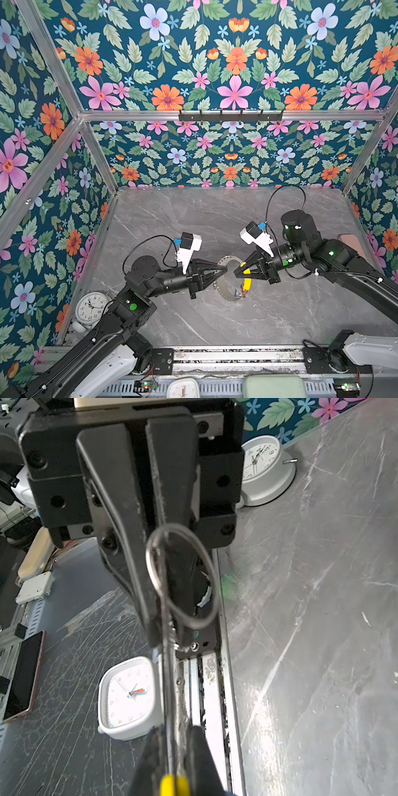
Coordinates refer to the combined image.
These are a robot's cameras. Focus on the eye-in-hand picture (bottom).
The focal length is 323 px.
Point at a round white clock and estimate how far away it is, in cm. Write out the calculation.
Location: (263, 467)
Edges: (268, 502), (270, 435)
Span in pixels = sqrt((270 - 268)^2 + (502 - 435)^2) = 67 px
Real span ≈ 11.2 cm
Distance = focal length * real span / span in pixels = 323 * 11.2 / 67 = 54.0 cm
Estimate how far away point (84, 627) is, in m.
0.642
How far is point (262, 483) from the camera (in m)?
0.539
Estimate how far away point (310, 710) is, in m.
0.350
